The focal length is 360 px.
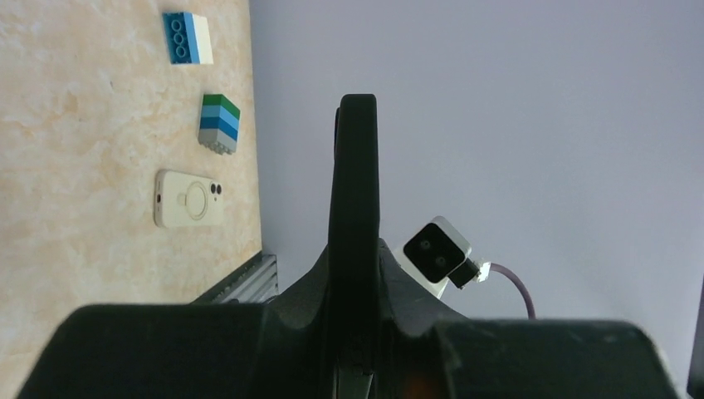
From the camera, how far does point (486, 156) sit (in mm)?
767

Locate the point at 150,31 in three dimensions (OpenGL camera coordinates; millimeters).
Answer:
(-260, 211, -445)

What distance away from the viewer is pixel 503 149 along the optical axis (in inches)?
29.90

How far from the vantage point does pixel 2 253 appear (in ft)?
0.935

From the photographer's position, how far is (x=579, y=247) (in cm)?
77.1

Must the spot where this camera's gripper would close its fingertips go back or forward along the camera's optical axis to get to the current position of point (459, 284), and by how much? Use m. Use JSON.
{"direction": "forward", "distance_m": 0.149}

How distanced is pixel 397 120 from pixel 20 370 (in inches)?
26.88

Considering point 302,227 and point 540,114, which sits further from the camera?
point 302,227

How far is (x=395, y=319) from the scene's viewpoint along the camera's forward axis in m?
0.069

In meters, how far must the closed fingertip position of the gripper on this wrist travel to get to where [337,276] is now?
0.054

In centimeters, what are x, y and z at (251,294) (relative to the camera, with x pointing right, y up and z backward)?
(-21.8, -19.6, -73.8)

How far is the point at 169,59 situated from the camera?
1.580 feet

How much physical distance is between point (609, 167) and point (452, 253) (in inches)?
25.09

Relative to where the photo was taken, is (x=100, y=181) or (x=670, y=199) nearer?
(x=100, y=181)

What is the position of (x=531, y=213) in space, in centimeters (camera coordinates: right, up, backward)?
(37.6, -3.0, -77.2)

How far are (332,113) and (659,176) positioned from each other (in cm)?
69.4

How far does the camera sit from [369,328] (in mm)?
94

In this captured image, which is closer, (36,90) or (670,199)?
(36,90)

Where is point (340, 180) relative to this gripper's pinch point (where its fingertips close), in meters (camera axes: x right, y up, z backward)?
(-0.005, 0.025, 0.042)

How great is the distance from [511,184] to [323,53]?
49.6 centimetres

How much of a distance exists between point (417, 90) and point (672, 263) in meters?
0.653

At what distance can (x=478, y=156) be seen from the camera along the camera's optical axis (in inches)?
30.27

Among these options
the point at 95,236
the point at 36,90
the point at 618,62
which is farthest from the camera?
the point at 618,62

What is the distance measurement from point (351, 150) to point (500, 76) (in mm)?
732

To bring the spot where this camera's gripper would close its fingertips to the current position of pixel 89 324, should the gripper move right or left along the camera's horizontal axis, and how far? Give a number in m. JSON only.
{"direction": "left", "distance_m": 0.025}

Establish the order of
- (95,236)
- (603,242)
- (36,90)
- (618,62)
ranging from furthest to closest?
(603,242) → (618,62) → (95,236) → (36,90)

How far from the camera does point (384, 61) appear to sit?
764mm
